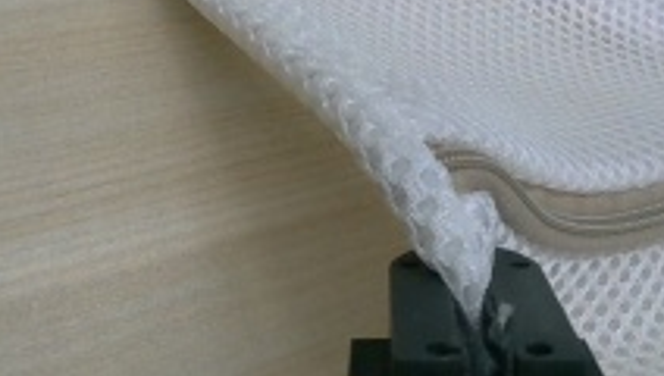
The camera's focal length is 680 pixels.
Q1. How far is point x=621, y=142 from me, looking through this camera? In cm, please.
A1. The depth is 16.9 cm.

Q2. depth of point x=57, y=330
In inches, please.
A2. Around 4.9 in.

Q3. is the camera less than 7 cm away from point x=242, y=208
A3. No.

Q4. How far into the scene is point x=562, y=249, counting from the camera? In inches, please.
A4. Close to 5.8 in.

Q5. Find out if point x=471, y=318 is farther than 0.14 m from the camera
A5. No.

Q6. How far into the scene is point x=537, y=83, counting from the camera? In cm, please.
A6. Looks like 17.8 cm.

